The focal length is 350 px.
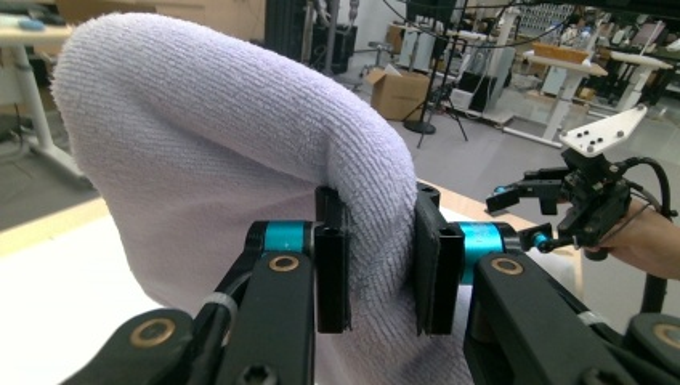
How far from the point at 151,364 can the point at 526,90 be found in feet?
16.56

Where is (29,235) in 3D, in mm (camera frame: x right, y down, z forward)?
(-339, 48, 378)

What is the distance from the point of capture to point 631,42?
456.0 cm

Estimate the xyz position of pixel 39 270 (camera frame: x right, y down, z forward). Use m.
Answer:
(-0.286, 0.076, 0.329)

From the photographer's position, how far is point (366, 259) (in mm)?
87

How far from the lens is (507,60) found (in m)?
3.29

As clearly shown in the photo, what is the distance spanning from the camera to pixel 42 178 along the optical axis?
59.06 inches

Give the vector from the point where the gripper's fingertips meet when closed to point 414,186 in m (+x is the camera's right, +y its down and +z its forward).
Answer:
(0.009, -0.008, -0.020)

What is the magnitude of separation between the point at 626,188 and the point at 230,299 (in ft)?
1.41

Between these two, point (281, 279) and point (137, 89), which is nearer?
point (281, 279)

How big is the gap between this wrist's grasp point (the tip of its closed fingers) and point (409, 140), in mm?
2575

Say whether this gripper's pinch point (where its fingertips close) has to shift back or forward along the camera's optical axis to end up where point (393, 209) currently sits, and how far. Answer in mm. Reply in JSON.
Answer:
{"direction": "back", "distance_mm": 25}

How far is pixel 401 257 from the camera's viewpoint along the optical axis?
0.09 m

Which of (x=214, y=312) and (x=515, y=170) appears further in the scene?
(x=515, y=170)

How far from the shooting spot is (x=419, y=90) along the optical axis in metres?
2.82

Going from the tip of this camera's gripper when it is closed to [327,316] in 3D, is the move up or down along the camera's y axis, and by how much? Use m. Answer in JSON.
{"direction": "down", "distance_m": 0.023}

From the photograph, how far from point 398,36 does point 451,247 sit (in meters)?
4.63

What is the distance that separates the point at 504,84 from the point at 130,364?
3942mm

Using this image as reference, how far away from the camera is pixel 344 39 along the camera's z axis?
3.94 m

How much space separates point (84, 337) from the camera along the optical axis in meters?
0.28

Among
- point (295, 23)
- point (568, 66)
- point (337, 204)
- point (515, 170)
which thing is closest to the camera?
point (337, 204)

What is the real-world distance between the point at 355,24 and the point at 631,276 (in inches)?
141.69

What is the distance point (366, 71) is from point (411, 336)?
422.1 centimetres

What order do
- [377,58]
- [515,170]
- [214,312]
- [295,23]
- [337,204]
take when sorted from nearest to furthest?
[214,312] → [337,204] → [515,170] → [295,23] → [377,58]

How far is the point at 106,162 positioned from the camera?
0.312ft

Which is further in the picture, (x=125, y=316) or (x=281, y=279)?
(x=125, y=316)

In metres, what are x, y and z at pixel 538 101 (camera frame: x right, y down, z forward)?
(2.328, -1.043, 4.034)
